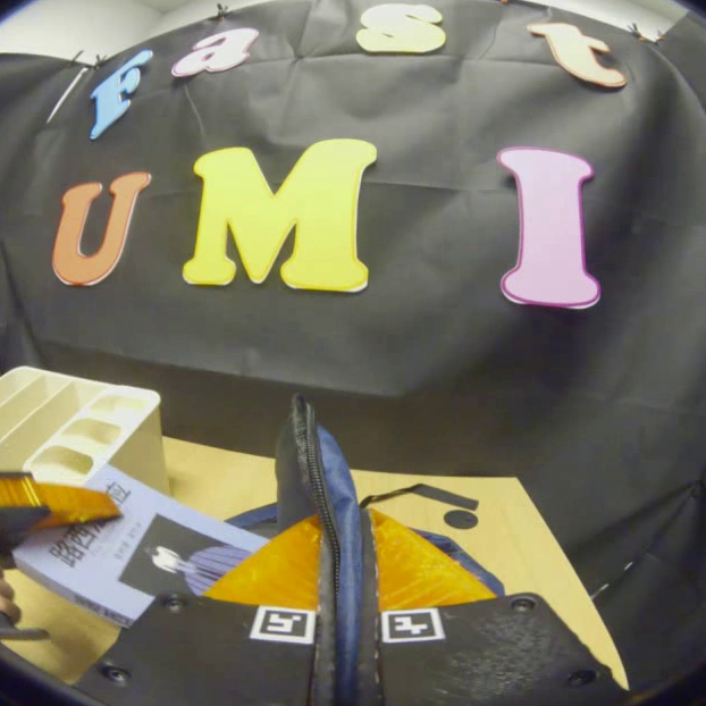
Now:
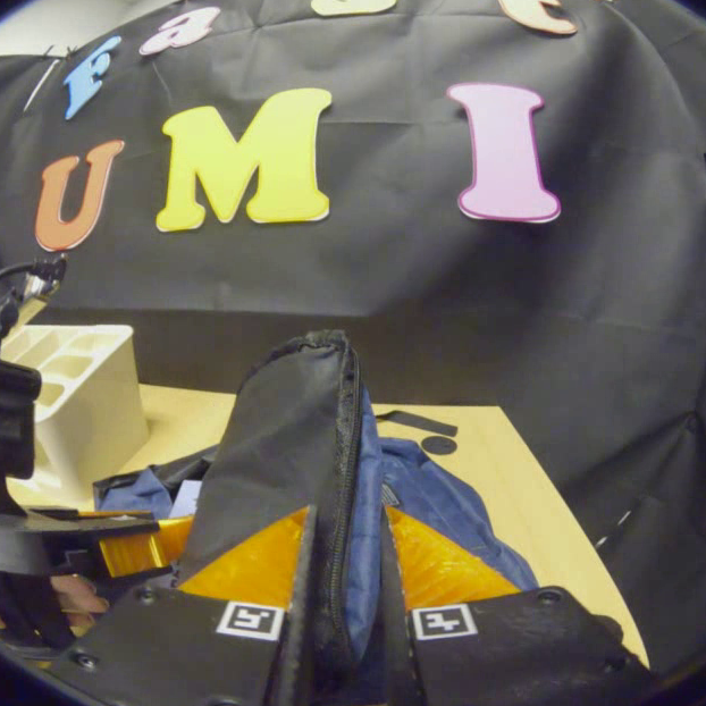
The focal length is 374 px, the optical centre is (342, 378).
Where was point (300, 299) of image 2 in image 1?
[332, 371]
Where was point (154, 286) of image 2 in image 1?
[179, 342]
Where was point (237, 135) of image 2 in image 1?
[274, 186]
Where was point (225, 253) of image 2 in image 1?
[255, 316]
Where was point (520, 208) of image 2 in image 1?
[562, 293]
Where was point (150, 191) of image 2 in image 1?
[177, 236]
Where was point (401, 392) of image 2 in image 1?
[425, 465]
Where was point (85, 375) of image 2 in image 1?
[113, 447]
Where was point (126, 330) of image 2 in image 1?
[152, 397]
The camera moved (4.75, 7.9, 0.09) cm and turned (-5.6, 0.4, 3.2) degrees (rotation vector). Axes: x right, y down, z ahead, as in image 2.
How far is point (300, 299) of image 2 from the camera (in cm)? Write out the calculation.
Match in image 1: (332, 371)
Lens distortion: too large to triangulate
Depth ≈ 62.2 cm
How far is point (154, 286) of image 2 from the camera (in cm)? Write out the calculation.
Match in image 1: (179, 342)
Lens distortion: too large to triangulate
Depth ≈ 66.2 cm
